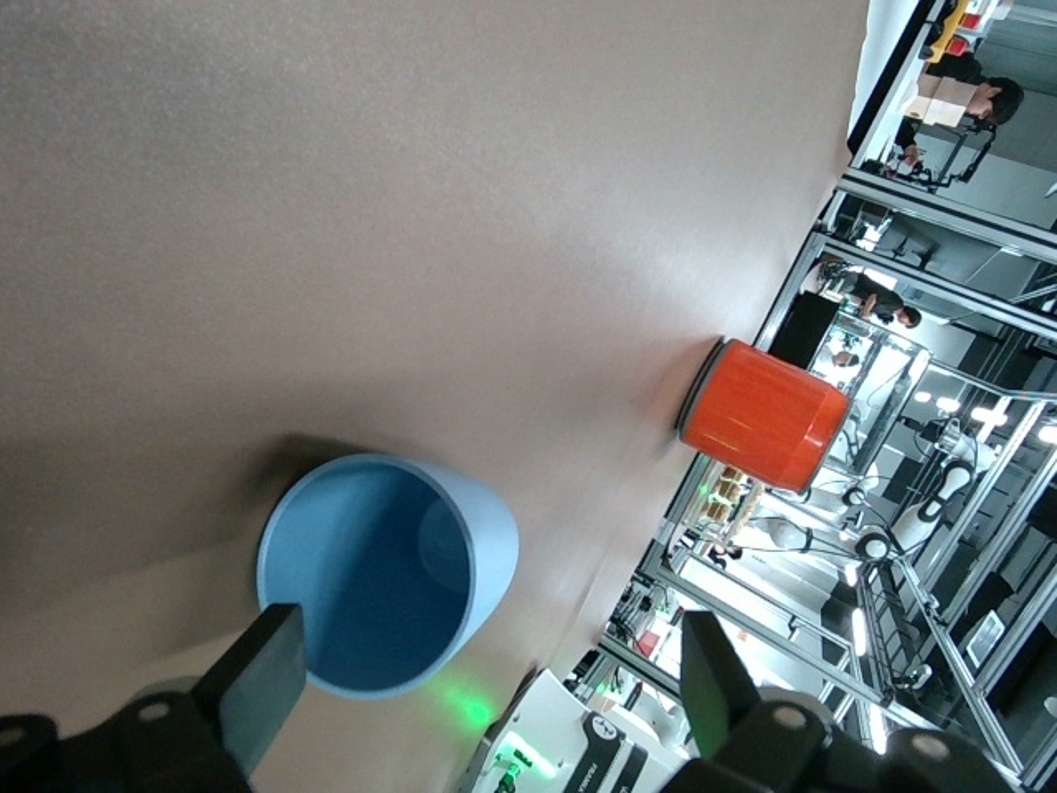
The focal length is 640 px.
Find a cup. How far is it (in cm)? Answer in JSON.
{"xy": [388, 570], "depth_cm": 29.0}
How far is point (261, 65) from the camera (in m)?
0.143
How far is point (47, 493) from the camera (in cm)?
14.6
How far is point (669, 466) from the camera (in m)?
1.196
